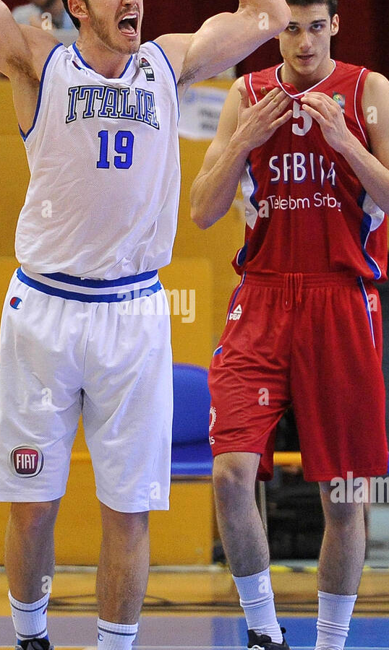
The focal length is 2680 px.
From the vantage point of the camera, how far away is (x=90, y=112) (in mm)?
6847

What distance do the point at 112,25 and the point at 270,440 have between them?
1.63 metres

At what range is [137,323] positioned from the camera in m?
6.93

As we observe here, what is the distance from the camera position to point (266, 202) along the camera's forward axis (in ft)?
26.0

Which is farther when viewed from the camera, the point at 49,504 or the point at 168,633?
the point at 168,633

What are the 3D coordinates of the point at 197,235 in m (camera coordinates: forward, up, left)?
(16.30, 0.55, -0.02)

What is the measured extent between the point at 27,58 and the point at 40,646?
1556 mm

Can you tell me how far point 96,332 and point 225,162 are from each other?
1229mm

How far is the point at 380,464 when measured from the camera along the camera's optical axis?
783cm

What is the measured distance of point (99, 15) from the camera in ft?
22.7

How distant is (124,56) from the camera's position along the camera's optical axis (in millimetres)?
7064

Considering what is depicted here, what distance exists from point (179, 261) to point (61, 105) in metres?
8.25

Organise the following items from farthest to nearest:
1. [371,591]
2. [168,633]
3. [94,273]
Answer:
[371,591], [168,633], [94,273]

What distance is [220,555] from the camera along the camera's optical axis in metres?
15.5

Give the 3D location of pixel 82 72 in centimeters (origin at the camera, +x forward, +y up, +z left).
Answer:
(692, 65, 29)

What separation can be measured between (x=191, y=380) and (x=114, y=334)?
7143 mm

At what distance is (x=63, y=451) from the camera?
274 inches

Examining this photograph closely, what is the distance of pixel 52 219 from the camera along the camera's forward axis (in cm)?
691

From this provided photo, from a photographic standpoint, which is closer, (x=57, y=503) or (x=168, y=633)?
(x=57, y=503)

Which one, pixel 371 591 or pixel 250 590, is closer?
pixel 250 590

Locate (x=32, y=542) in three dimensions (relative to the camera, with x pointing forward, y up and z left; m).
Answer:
(6.99, -0.57, 0.42)

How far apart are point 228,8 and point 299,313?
16.5 metres

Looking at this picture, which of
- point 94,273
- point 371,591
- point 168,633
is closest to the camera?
point 94,273
